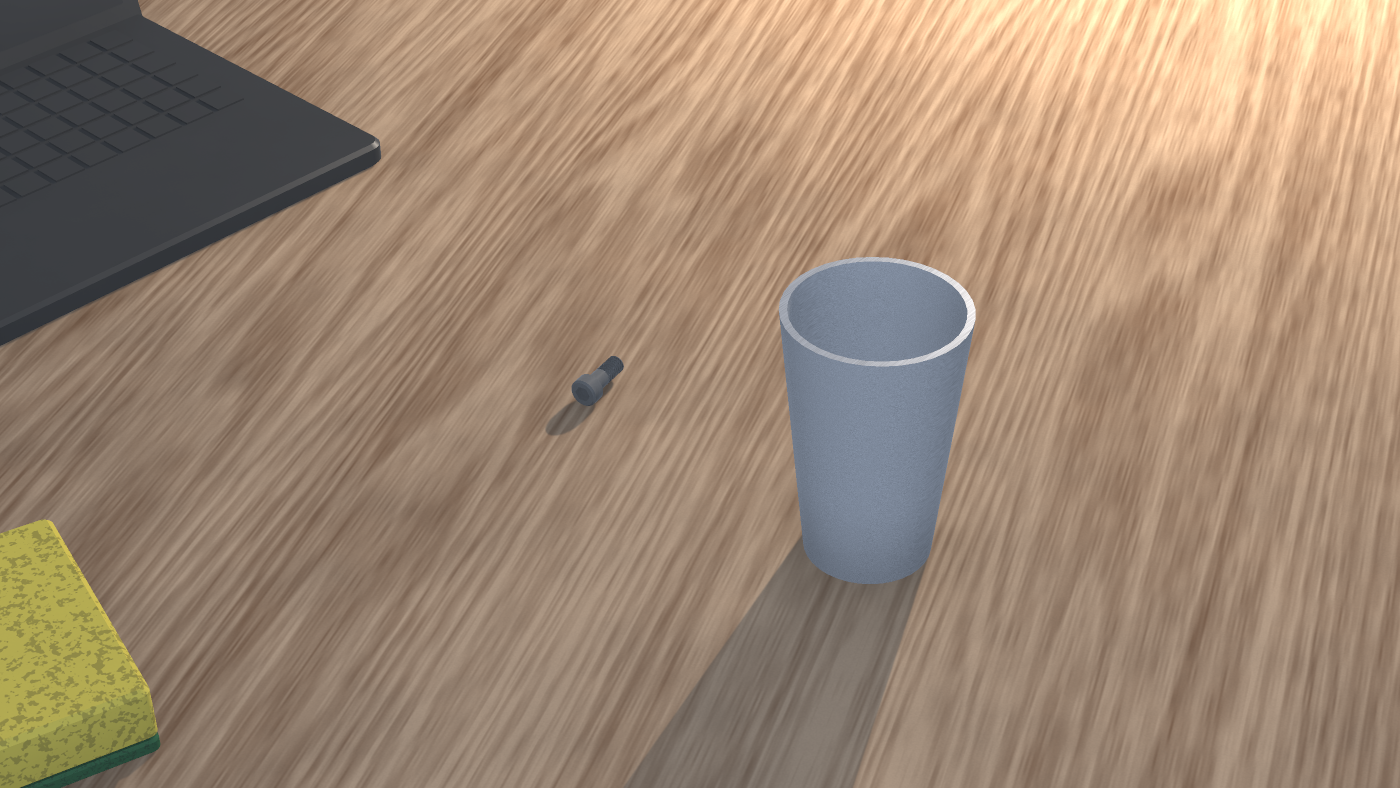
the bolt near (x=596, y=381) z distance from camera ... 966 mm
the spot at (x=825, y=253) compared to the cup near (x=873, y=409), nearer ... the cup near (x=873, y=409)
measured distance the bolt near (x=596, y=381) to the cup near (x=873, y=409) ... 182 mm
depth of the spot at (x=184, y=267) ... 1061 mm
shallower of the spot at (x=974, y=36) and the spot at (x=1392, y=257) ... the spot at (x=1392, y=257)
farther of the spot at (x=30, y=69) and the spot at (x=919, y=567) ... the spot at (x=30, y=69)
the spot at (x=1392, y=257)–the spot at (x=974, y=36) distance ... 280 mm
